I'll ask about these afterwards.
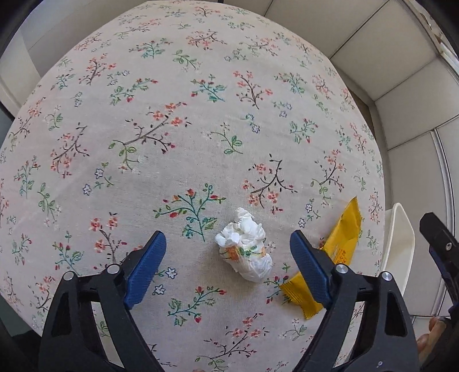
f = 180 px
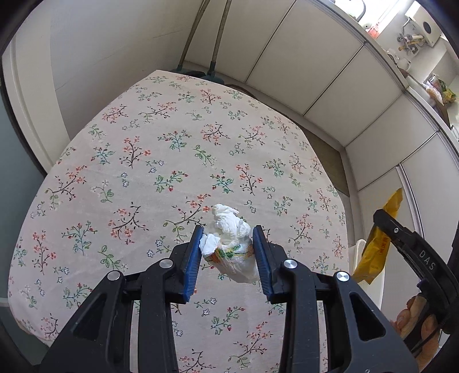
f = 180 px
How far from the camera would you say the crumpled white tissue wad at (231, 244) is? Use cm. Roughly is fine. Its depth is about 11 cm.
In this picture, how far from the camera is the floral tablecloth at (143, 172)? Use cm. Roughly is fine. I'd estimate 24 cm.
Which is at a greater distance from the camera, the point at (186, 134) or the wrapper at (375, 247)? The point at (186, 134), by depth.
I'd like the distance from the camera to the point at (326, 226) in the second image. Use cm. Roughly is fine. I'd say 34 cm.
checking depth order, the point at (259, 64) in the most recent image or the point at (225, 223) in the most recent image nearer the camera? The point at (225, 223) in the most recent image is nearer the lens.
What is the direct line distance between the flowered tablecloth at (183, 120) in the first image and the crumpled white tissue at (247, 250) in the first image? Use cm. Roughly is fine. Close to 12 cm.
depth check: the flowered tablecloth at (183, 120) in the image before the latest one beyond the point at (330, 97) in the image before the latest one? Nope
